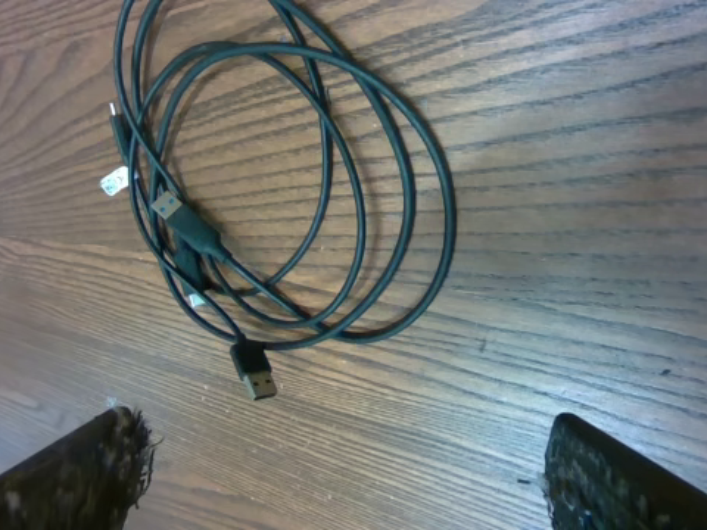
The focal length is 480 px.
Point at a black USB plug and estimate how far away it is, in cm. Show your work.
Location: (254, 367)
Edge pixels: (244, 339), (261, 398)
Size in the image = √((261 − 244)² + (398 − 339)²) = 61 px
Real size ≈ 3.1 cm
Depth = focal length × real size ÷ size in the image = 480 × 3.1 ÷ 61 = 24.4 cm
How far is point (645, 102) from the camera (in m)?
0.137
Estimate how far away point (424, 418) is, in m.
0.215
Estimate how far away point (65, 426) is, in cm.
42.6
